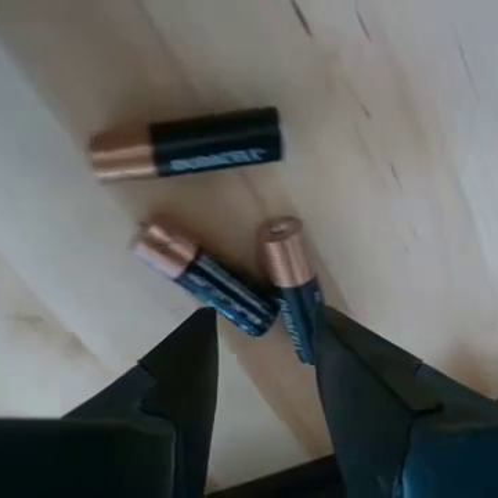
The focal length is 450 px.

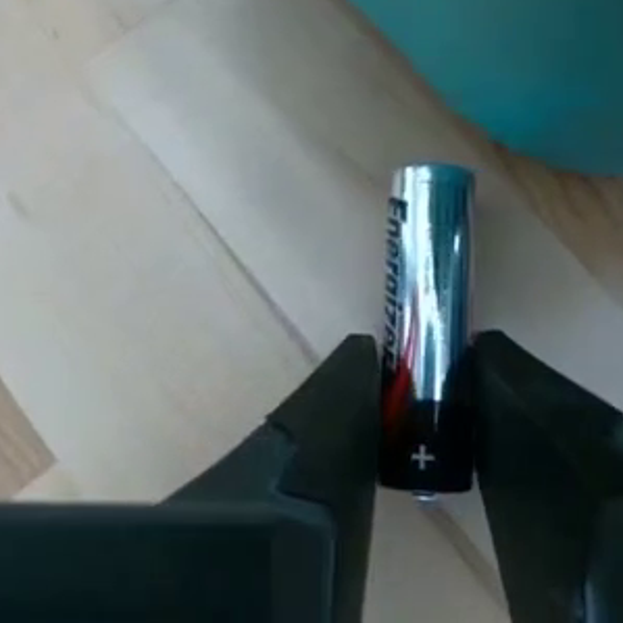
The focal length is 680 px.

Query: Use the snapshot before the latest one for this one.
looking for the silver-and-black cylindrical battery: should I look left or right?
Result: Left.
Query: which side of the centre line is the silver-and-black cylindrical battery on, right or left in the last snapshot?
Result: Right.
